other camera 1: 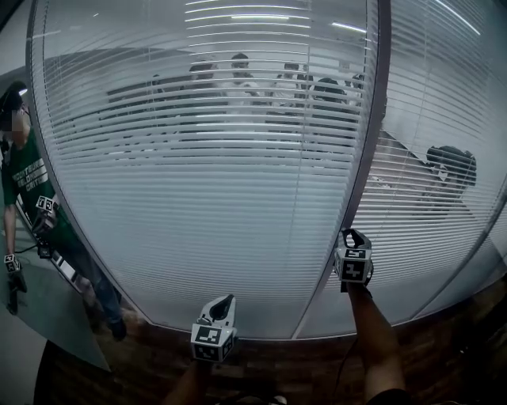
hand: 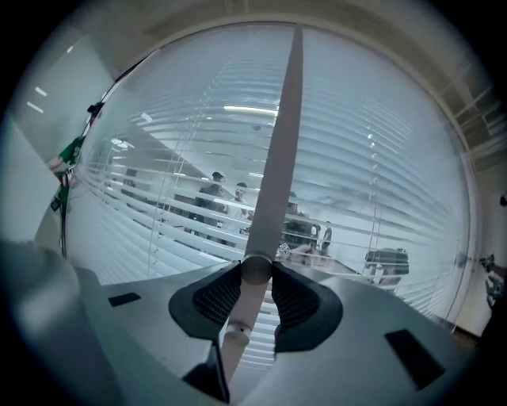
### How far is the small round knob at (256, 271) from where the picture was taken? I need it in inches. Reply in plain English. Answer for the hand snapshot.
Seen from the camera, the small round knob at (256, 271) lies at a depth of 3.9 inches.

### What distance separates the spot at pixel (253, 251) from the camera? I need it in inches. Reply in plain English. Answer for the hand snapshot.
Measured from the camera, the spot at pixel (253, 251) is 4.1 inches away.

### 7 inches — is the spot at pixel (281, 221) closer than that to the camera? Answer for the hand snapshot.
Yep

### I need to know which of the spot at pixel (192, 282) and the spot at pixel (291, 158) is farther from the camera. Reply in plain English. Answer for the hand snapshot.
Between the spot at pixel (192, 282) and the spot at pixel (291, 158), the object deeper in the scene is the spot at pixel (291, 158).

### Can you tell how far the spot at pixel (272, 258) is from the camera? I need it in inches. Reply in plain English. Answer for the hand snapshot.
The spot at pixel (272, 258) lies at roughly 4.1 inches from the camera.

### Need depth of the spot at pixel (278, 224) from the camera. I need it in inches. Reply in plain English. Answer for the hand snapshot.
The distance between the lens and the spot at pixel (278, 224) is 4.3 inches.

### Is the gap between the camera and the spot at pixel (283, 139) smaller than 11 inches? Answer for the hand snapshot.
Yep

